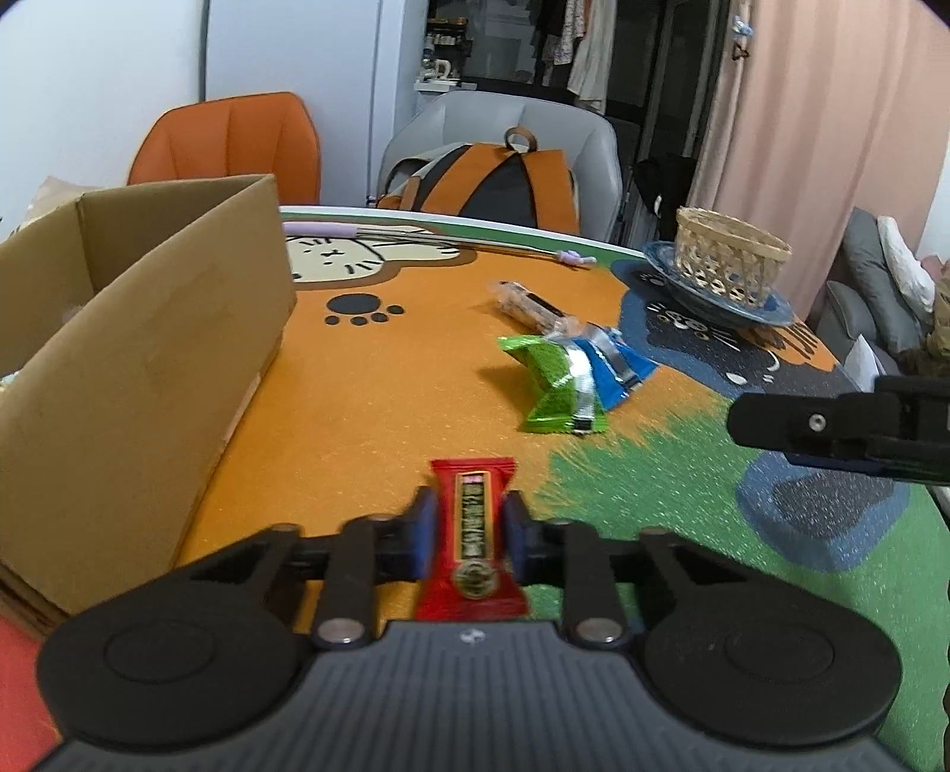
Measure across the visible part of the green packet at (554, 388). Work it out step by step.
Real size ≈ 4.9 cm
Endpoints: (540, 337), (566, 432)
Size in pixels = √((566 − 540)² + (432 − 337)²) = 98 px
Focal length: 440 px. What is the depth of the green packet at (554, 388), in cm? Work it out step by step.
Depth = focal length × real size ÷ size in pixels = 440 × 4.9 ÷ 98 = 22.0 cm
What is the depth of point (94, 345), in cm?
7.9
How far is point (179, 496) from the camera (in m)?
0.121
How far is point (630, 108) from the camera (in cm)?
248.4
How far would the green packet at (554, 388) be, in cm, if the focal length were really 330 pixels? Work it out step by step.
Depth = focal length × real size ÷ size in pixels = 330 × 4.9 ÷ 98 = 16.5 cm
